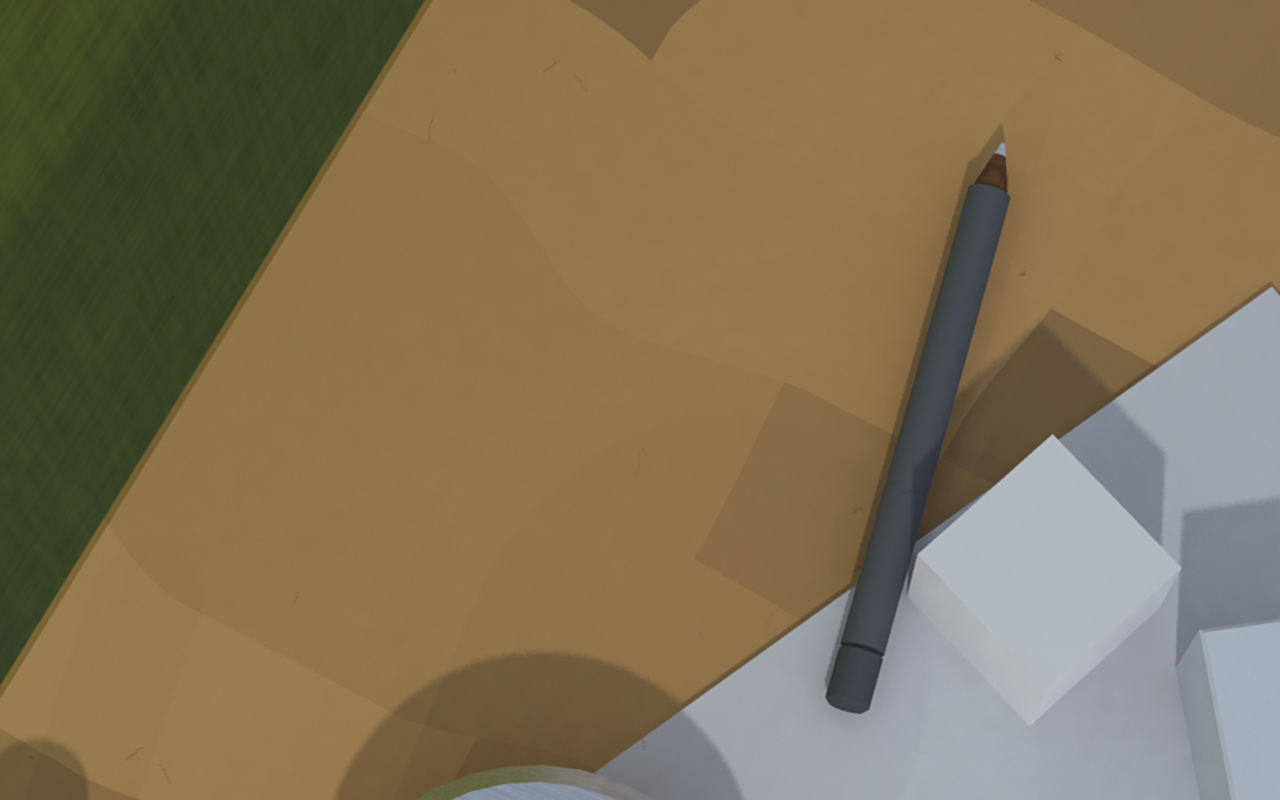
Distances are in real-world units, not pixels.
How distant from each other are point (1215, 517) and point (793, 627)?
0.089 meters

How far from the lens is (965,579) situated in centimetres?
69.1

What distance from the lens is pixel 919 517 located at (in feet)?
2.378

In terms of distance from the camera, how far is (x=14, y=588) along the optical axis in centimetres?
129.1

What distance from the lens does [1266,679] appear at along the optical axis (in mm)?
684

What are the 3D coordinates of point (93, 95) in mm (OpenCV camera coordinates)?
(-169, -94, 1110)

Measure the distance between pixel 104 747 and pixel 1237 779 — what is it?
0.738 ft

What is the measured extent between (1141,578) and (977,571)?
31 mm

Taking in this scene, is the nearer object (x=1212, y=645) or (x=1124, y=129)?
(x=1212, y=645)

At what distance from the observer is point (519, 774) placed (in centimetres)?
68.5

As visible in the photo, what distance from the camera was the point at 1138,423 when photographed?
0.737 metres

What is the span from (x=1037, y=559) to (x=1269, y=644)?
4.7 centimetres

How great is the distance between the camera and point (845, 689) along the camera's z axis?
0.713 meters

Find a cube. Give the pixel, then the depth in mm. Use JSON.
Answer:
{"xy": [1041, 579], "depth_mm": 691}

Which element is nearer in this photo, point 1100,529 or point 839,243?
point 1100,529

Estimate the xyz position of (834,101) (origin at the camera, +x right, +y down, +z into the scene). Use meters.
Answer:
(0.041, -0.063, 0.759)

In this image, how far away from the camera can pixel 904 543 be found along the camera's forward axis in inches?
28.41
